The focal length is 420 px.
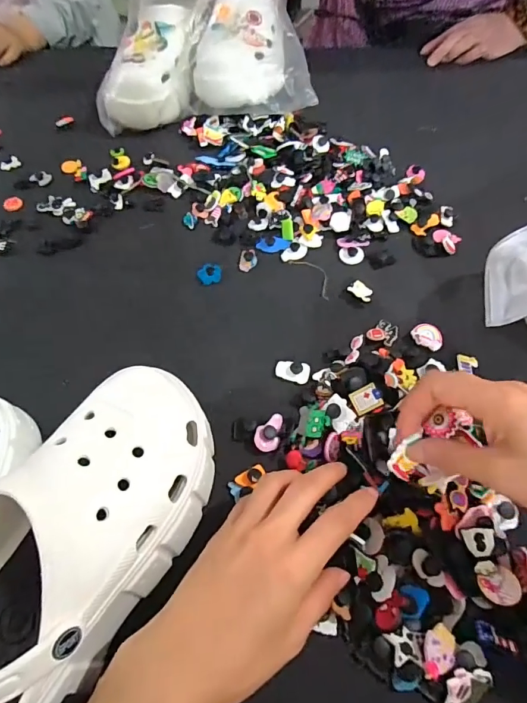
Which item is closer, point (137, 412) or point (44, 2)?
point (137, 412)

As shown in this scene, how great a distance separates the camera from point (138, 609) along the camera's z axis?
0.915 feet

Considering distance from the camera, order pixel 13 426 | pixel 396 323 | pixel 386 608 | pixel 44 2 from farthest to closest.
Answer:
pixel 44 2
pixel 396 323
pixel 13 426
pixel 386 608

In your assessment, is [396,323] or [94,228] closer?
[396,323]

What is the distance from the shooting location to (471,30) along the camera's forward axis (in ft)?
2.08

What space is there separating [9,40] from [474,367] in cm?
90.0

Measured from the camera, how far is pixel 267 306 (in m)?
0.43

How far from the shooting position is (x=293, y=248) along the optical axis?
1.515ft

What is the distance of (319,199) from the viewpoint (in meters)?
0.48

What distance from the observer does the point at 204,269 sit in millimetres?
448

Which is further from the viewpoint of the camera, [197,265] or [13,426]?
[197,265]

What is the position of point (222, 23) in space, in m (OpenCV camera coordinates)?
(-0.058, -0.460, 0.565)

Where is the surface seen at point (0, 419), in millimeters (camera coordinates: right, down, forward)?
(-195, 50, 307)

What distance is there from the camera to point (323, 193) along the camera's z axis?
494 mm

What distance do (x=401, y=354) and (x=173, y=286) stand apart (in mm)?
243

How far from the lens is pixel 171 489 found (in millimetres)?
278

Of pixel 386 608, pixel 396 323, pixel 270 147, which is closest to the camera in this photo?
pixel 386 608

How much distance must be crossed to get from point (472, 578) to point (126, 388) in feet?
0.88

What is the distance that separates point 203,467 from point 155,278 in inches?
9.22

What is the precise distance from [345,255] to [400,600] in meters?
0.32

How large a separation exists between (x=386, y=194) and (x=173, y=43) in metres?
0.37

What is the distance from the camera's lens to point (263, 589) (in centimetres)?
22.6

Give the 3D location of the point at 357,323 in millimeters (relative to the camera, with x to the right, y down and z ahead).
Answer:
(92, -28, 410)
